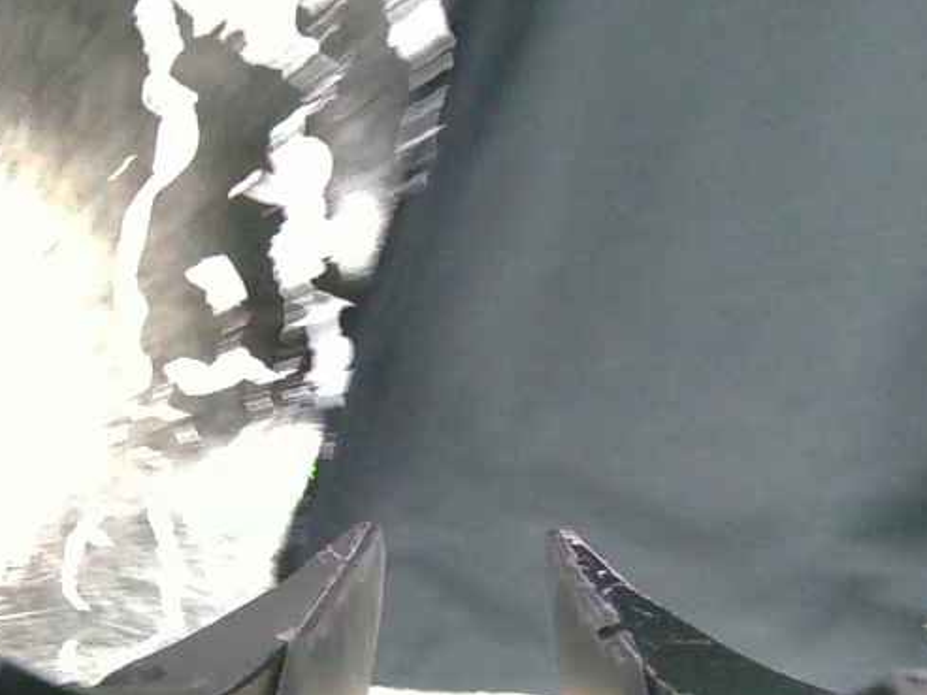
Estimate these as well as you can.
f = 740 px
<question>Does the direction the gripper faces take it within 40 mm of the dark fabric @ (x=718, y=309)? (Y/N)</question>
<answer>N</answer>
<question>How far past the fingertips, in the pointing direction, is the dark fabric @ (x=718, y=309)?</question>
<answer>77 mm</answer>
